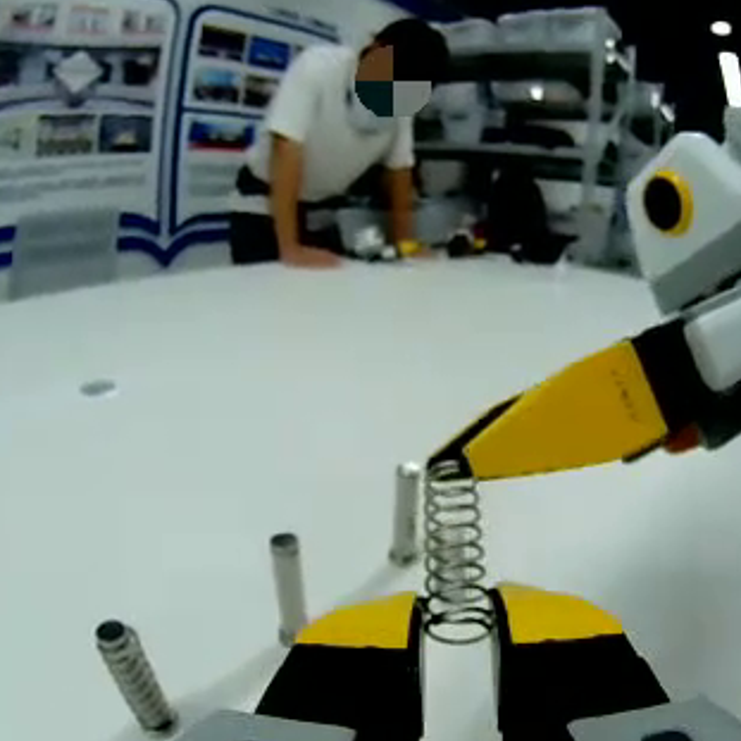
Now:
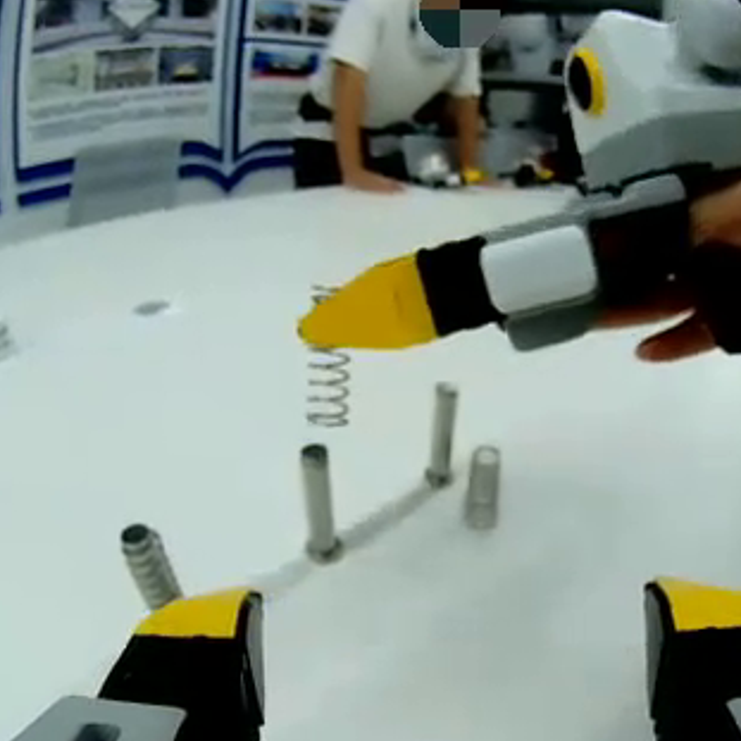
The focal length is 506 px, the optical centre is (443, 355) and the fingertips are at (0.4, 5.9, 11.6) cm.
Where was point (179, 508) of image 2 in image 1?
[143, 600]
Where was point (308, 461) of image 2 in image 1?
[277, 549]
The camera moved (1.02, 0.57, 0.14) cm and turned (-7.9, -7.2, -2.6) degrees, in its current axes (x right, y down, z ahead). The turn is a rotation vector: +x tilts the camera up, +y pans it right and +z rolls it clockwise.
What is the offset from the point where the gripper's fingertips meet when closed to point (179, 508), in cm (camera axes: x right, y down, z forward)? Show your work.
In image 1: (143, 600)
Lens distortion: too large to triangulate
Depth ≈ 22.6 cm
Right of the camera ≈ -13.6 cm
Down from the camera ≈ 7.9 cm
From the fingertips = (right, down, depth) - fingertips = (-13.6, 7.9, 22.6) - (0.4, 5.9, 11.6) = (-14.0, 2.0, 11.0) cm
Between the fingers? no
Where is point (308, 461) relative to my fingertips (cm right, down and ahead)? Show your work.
In image 1: (277, 549)
Lens distortion: too large to triangulate
Depth ≈ 18.9 cm
Right of the camera ≈ -5.3 cm
Down from the camera ≈ 4.1 cm
From the fingertips = (right, down, depth) - fingertips = (-5.3, 4.1, 18.9) - (0.4, 5.9, 11.6) = (-5.7, -1.8, 7.3) cm
Between the fingers? no
